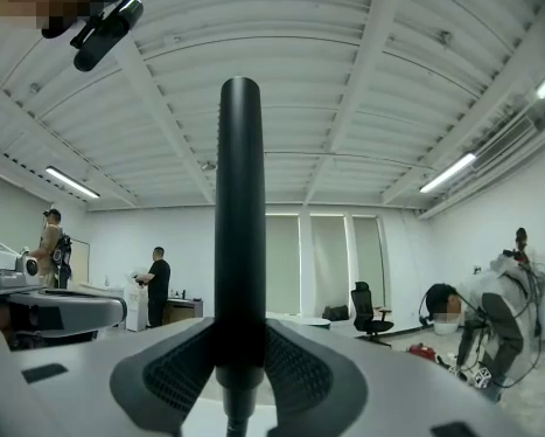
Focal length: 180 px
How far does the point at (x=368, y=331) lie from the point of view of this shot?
2.55 m

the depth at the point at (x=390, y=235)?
3.69 m

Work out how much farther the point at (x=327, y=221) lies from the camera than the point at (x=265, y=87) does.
2.34 m

